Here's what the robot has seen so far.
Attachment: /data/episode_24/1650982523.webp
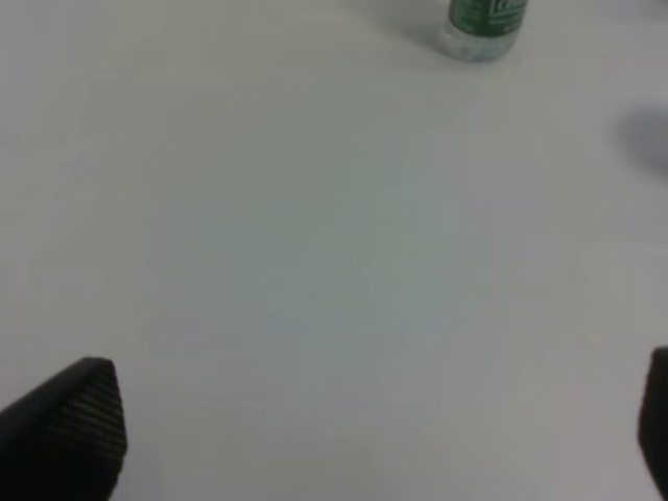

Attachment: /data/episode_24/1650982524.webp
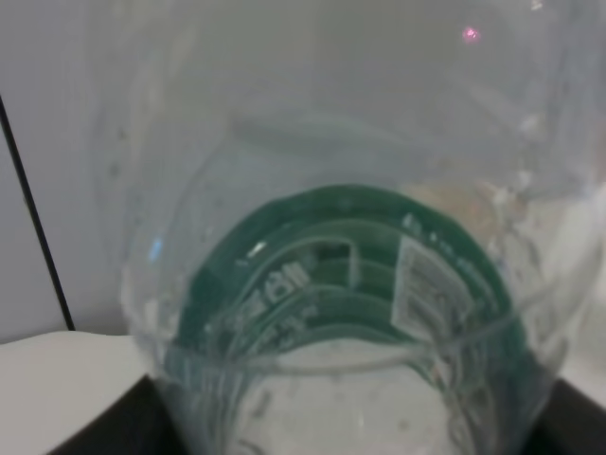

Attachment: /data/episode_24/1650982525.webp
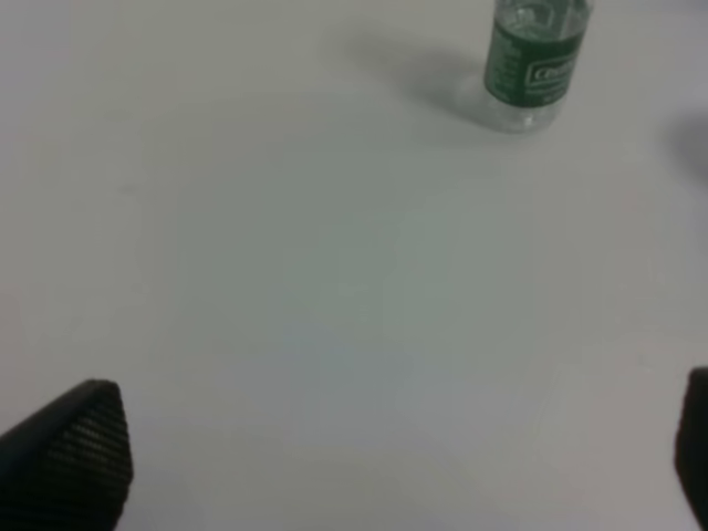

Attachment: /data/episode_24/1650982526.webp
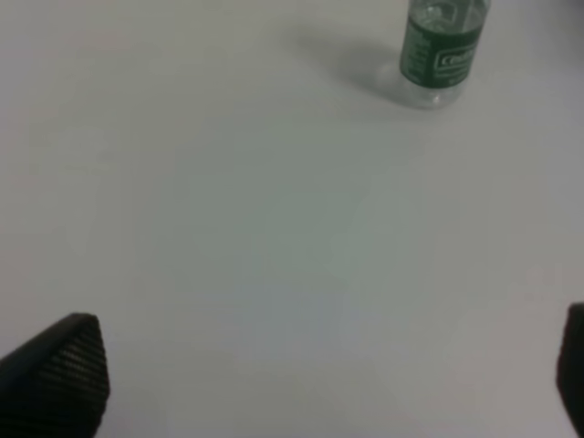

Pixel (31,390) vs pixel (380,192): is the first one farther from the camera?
No.
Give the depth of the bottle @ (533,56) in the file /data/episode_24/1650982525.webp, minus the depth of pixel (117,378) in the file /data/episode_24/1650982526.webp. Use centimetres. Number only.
9.0
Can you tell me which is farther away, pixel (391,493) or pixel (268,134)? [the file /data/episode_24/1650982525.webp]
pixel (268,134)
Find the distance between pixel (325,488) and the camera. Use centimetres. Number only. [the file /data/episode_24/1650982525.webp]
31.8
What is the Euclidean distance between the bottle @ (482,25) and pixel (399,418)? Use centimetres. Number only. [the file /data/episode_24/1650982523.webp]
30.8
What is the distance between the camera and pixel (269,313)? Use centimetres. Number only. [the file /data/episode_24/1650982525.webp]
38.0
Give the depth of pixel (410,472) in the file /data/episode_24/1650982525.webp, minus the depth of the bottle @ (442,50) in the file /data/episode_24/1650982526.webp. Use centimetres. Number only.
-9.5
